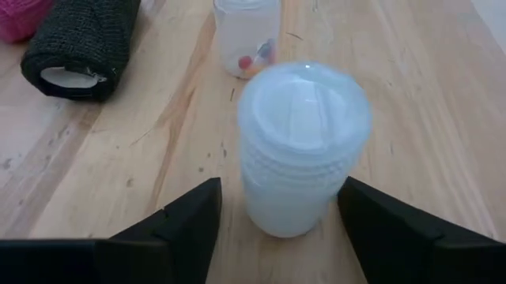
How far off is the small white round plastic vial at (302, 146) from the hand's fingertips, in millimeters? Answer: 54 millimeters
